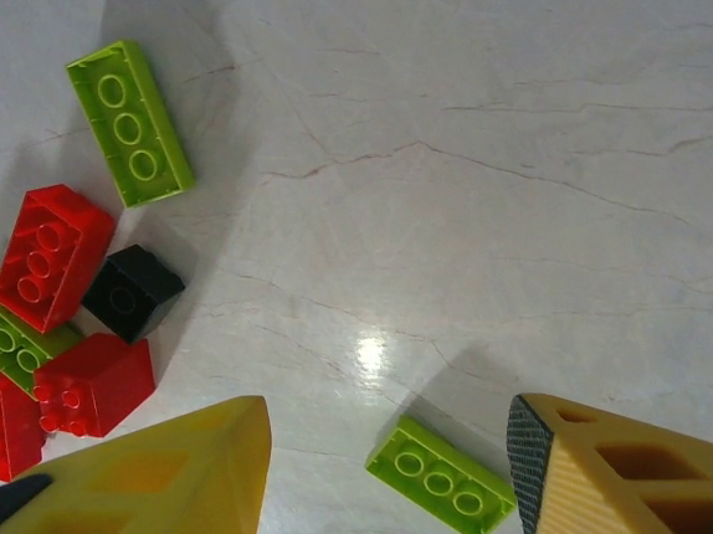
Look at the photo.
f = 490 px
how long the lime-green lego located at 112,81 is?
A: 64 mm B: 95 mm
A: 64 mm

